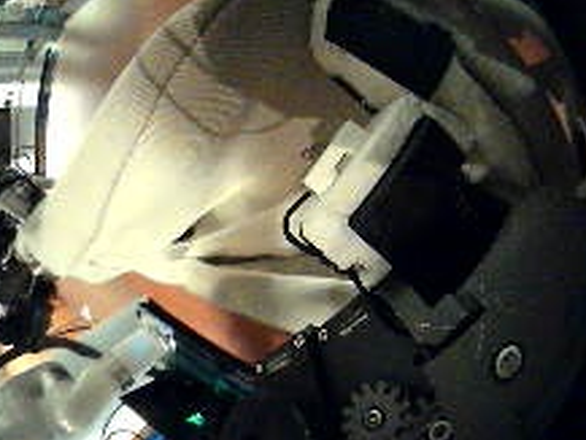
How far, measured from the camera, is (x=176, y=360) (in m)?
0.394

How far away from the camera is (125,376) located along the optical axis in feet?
0.835

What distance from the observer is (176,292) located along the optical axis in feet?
0.860

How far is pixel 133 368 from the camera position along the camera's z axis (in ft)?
0.909

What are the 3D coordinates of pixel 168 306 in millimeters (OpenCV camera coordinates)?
(-197, 146, 275)

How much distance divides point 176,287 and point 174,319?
0.688 feet

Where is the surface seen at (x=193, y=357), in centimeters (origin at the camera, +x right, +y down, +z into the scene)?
(-21.1, 32.4, 37.2)

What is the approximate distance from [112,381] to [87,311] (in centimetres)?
365.5

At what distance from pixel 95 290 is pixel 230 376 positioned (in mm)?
2826

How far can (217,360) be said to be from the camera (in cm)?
35.5

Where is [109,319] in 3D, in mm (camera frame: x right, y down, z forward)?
(-962, 567, 734)

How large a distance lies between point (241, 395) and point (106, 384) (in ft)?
0.982

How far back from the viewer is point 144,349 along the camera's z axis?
324 mm

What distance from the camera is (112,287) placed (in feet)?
5.192

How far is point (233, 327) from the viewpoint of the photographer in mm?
249

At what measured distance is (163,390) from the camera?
1.252 ft

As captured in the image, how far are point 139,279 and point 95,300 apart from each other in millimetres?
3030
